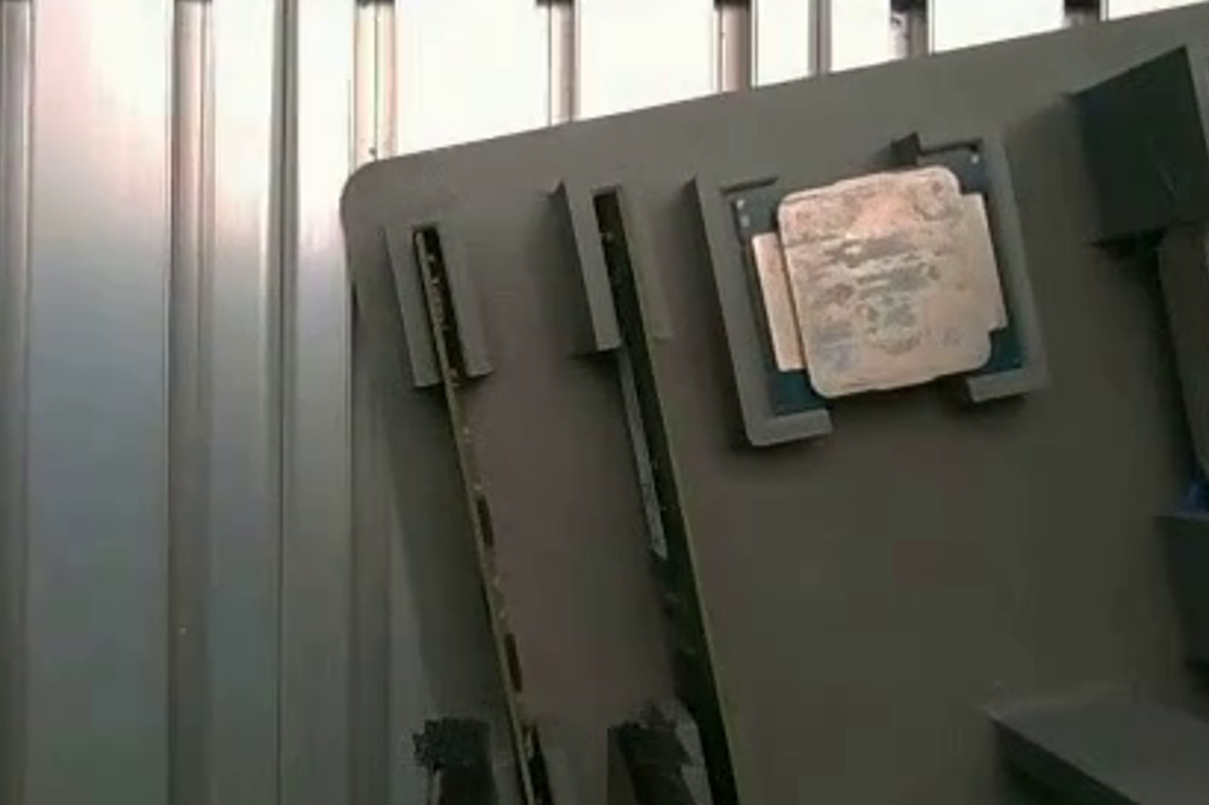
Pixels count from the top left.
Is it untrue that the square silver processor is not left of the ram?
No
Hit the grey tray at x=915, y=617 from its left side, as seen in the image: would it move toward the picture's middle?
No
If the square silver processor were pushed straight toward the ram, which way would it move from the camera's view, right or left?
Left
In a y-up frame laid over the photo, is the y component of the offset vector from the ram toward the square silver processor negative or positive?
Positive
